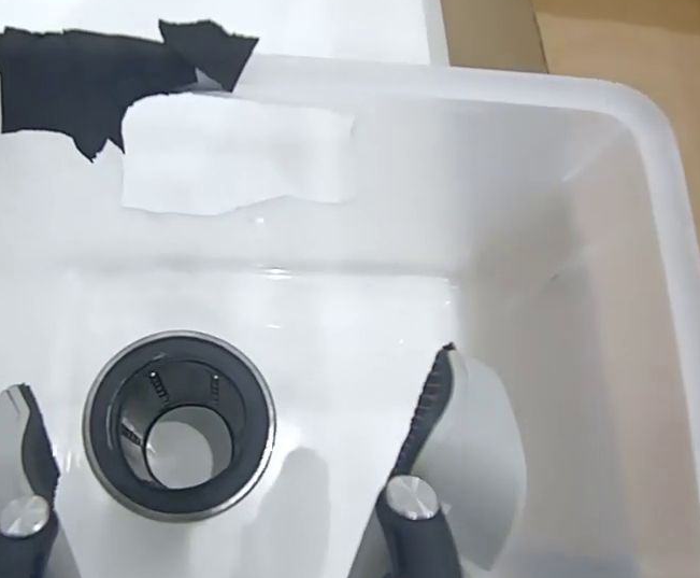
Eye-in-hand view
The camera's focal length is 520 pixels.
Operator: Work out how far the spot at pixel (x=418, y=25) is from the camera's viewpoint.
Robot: 0.30 metres
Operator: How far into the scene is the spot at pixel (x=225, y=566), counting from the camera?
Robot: 0.17 metres
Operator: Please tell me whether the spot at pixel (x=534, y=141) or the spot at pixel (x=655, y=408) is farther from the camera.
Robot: The spot at pixel (x=534, y=141)
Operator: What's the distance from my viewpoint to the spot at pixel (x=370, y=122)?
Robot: 0.16 metres
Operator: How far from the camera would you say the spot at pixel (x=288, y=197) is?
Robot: 0.18 metres
